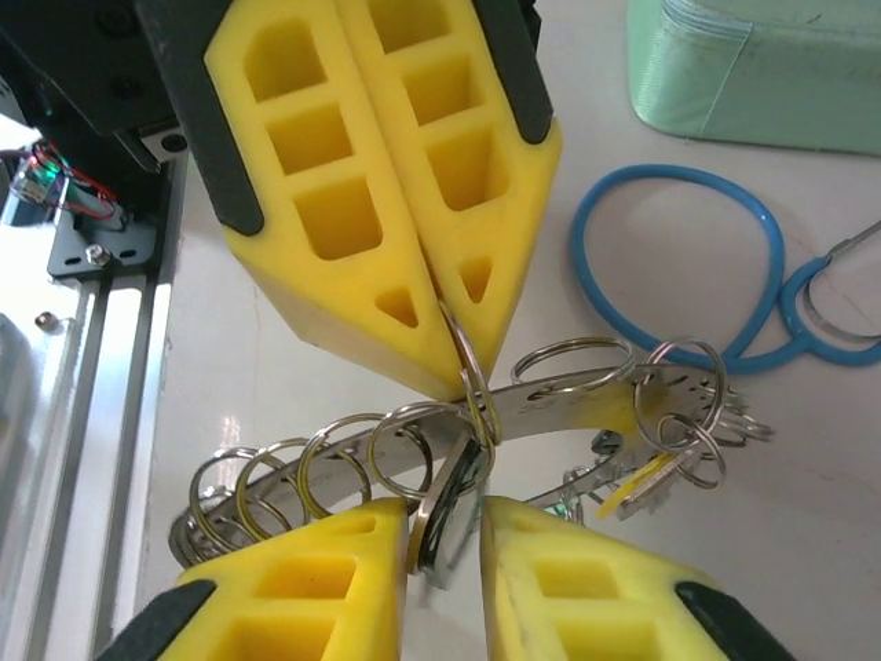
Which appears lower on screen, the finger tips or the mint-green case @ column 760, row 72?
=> the finger tips
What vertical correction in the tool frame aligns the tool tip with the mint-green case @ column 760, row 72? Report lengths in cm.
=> 6.6 up
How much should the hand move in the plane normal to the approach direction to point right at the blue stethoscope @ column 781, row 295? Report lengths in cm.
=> 20.5 to the right and 5.5 down
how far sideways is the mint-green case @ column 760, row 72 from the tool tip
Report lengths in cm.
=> 20.4 to the right
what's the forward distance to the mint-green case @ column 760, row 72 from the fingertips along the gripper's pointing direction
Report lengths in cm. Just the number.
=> 31.6
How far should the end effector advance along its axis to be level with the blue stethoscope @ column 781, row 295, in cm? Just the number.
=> 23.3
